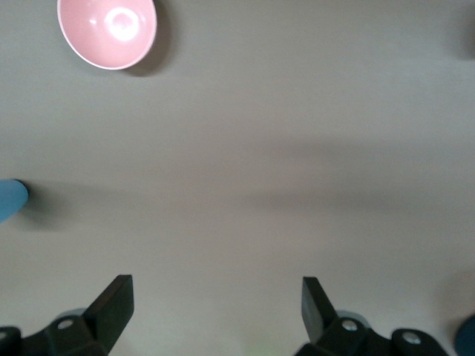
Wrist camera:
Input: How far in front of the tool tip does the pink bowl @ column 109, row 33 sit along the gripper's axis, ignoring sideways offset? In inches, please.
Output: Approx. 12.0 inches
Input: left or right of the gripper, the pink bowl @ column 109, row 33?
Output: Left
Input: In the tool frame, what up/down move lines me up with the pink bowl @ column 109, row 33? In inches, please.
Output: Up: 9.9 inches
